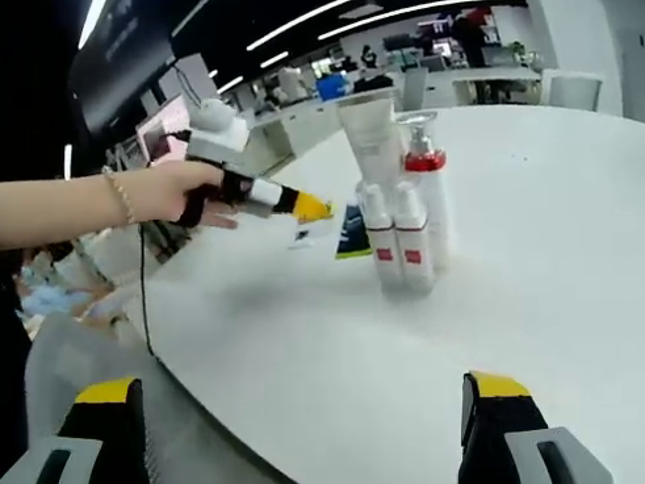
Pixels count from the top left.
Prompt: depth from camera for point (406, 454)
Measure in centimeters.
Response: about 15.1 cm

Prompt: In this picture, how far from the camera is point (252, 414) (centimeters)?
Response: about 21.9 cm

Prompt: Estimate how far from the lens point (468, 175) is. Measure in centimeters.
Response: about 44.8 cm

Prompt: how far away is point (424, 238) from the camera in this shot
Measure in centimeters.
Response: about 24.2 cm

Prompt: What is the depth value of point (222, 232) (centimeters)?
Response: about 62.9 cm

